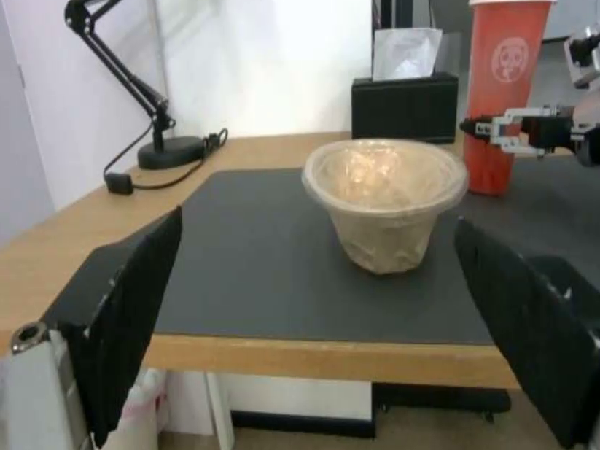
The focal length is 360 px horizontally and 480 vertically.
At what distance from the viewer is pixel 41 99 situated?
0.917 m

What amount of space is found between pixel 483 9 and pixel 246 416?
112.6 centimetres

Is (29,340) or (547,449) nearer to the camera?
(29,340)

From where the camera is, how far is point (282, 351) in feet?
0.894

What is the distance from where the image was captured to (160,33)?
0.868 m

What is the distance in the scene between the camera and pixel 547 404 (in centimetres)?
8.6

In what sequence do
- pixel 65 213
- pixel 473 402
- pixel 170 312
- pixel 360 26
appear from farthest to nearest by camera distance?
pixel 473 402 > pixel 360 26 > pixel 65 213 > pixel 170 312

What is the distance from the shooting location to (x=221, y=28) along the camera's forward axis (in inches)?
33.44

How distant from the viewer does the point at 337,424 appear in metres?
1.156

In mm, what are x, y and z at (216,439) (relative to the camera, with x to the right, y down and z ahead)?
(-285, 545, 1184)

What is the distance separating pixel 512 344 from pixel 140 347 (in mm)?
103

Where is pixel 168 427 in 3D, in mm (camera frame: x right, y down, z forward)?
(-466, 537, 1226)

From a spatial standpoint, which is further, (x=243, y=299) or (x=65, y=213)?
(x=65, y=213)

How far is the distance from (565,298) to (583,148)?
36.8 centimetres

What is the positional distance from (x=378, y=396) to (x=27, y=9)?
1327 millimetres

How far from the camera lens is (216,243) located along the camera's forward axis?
1.347 ft

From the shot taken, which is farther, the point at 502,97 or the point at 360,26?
the point at 360,26

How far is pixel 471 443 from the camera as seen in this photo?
1.094m

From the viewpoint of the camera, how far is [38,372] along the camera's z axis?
66 millimetres

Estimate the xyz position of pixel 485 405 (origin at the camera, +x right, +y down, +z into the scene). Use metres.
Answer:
(0.612, 0.448, 1.180)

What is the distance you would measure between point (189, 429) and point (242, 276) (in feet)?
3.423

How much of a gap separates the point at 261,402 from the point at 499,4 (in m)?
1.098

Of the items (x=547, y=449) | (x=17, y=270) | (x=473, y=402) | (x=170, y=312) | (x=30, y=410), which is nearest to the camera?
(x=30, y=410)
